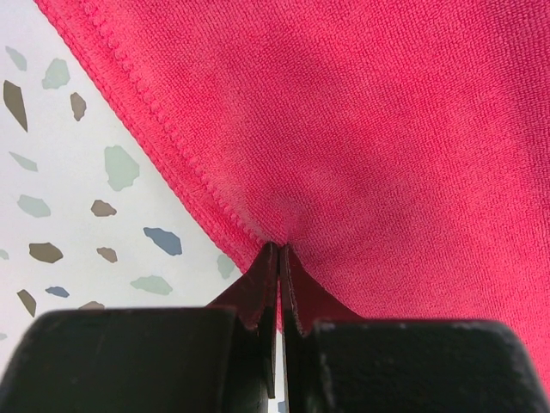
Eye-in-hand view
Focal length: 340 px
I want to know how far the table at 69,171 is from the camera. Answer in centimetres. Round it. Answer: 14 centimetres
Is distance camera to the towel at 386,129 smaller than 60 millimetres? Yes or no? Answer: no
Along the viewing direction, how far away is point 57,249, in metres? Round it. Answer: 0.16 metres
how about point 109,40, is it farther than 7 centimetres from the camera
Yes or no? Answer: yes
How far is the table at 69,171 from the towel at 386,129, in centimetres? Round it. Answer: 13 centimetres
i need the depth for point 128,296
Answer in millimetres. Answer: 170 millimetres
